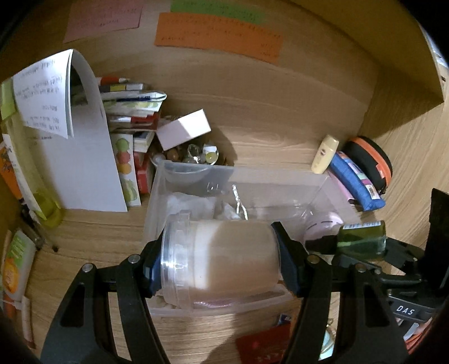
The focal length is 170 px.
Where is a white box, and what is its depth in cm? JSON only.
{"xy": [184, 129], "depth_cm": 21.8}
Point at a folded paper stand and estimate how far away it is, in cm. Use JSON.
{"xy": [84, 157], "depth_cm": 14.9}
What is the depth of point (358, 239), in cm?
13.2
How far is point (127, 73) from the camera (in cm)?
20.0
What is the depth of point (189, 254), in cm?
8.2
